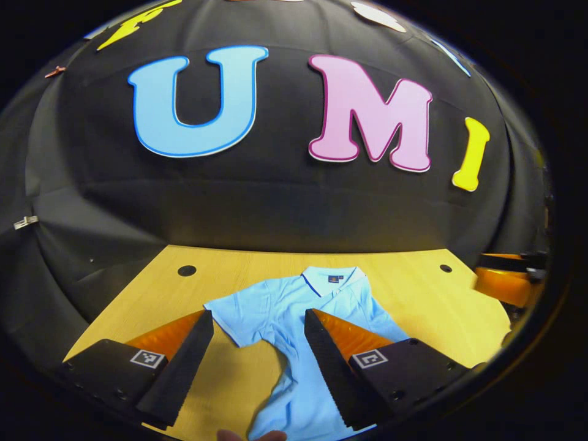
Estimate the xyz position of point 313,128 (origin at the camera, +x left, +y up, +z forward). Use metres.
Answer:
(-0.051, 0.225, 0.382)

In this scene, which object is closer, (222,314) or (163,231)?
(222,314)

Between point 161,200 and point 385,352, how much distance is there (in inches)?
22.33

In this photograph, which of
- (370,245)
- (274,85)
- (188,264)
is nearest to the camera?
(274,85)

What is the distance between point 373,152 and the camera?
41.7 centimetres

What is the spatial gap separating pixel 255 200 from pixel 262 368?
414 millimetres

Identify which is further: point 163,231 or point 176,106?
point 163,231

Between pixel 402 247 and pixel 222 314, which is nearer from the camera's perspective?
pixel 222 314

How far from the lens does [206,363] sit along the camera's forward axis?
0.727 feet

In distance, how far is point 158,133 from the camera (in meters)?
0.33

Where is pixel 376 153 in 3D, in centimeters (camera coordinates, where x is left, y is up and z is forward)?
(-20.4, 17.9, 41.8)

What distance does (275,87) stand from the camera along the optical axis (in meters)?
0.33

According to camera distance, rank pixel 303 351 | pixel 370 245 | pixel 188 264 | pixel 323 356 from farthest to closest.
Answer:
pixel 370 245
pixel 188 264
pixel 303 351
pixel 323 356

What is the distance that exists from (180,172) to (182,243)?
29.4 centimetres

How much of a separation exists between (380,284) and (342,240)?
187 mm

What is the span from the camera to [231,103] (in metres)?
0.33

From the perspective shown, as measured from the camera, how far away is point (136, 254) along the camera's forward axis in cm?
51.3

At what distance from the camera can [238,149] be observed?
1.278 feet

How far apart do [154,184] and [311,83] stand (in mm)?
474

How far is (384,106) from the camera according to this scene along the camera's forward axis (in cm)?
35.9

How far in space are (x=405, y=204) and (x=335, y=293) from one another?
1.127 feet

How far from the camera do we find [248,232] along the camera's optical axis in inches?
21.39

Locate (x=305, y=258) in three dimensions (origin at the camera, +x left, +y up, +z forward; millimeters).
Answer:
(-38, -131, 585)
